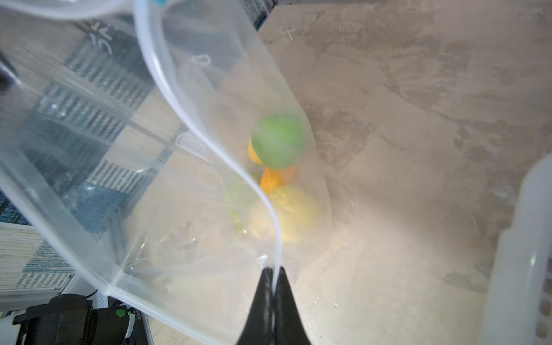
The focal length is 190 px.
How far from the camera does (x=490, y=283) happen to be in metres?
0.171

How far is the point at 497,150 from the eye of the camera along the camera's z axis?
20.0 cm

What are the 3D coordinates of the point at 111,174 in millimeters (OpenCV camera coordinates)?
(-446, 11, 535)

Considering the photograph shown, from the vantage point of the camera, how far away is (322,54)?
1.249 ft

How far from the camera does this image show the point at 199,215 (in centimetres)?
40.0

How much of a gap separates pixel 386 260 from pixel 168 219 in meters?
0.440

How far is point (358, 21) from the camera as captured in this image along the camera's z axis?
0.364 metres

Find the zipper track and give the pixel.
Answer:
[209,143]

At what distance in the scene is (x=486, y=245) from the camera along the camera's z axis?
0.181 metres

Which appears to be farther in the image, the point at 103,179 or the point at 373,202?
the point at 103,179

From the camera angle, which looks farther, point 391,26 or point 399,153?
point 391,26

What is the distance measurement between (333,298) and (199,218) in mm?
281

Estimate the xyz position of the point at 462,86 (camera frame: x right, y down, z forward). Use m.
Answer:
(0.233, -0.095, 0.238)

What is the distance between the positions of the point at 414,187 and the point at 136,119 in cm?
63.3

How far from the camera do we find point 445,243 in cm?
19.5

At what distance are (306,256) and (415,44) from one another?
0.329 m

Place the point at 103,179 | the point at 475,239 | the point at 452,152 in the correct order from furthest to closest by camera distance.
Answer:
1. the point at 103,179
2. the point at 452,152
3. the point at 475,239

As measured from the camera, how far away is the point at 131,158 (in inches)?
21.66
